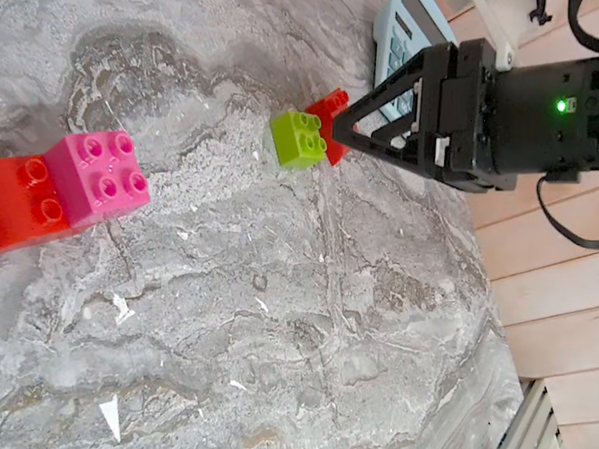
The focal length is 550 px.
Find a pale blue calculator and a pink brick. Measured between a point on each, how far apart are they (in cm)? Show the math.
Pale blue calculator: at (408, 25), depth: about 55.0 cm
Pink brick: at (94, 164), depth: about 22.5 cm
Gap in the image plane: about 28.9 cm
Depth gap = 55.0 - 22.5 = 32.5 cm
Straight-line distance = sqrt(gap in the image plane^2 + depth gap^2) = sqrt(28.9^2 + 32.5^2) = 43.5 cm
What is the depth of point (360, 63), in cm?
51.7
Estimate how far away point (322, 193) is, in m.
0.421
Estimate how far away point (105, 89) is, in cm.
28.5
